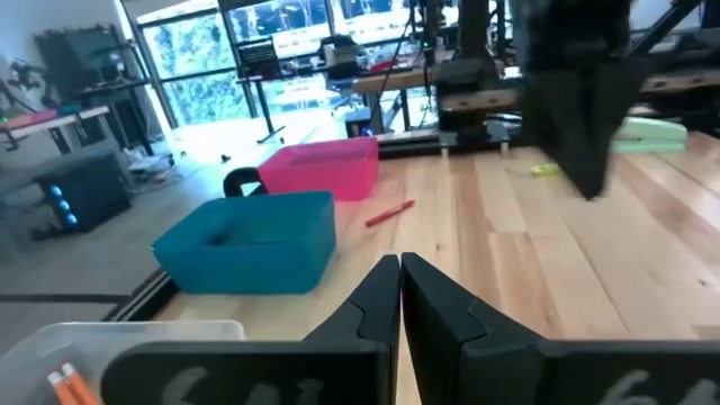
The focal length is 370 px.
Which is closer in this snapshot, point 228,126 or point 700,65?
point 700,65

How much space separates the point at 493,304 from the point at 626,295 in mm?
111

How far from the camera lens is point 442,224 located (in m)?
0.468

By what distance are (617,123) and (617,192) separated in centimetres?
31.0

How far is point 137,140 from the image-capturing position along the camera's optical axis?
3.829 meters

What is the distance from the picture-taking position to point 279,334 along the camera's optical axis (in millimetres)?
334

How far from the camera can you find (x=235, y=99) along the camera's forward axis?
4141 millimetres

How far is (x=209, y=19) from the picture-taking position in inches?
149.63

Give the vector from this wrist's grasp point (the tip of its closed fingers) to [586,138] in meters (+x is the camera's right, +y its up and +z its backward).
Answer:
(0.119, 0.058, -0.101)

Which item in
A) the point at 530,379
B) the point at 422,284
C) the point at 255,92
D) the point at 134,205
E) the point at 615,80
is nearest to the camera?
the point at 530,379

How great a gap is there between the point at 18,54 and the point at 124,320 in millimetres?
3915

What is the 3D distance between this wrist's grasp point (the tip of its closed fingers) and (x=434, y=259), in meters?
0.302

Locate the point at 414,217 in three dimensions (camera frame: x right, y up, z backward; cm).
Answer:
(6.9, -1.6, -49.6)

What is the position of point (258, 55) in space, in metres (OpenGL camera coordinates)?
(-1.088, 1.553, -3.744)

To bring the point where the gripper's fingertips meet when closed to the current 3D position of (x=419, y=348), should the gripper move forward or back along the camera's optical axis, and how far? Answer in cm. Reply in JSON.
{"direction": "back", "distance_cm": 2.7}

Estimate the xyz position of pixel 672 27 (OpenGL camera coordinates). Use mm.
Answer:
(464, 269, -544)

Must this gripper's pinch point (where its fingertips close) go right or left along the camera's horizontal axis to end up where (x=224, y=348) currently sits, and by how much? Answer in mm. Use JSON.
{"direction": "left", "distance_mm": 24}

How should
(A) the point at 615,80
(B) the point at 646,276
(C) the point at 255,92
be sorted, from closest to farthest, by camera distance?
(A) the point at 615,80 → (B) the point at 646,276 → (C) the point at 255,92

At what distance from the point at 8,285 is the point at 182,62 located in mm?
2769

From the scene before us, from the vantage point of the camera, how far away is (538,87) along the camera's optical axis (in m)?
0.220

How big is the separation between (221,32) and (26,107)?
184.8cm

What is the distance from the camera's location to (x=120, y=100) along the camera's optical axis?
3664 mm

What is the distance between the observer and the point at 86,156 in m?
2.836

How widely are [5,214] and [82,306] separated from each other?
1648 millimetres

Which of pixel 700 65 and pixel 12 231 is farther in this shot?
pixel 12 231

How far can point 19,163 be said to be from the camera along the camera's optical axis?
110.95 inches

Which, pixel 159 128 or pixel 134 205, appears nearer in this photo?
pixel 134 205
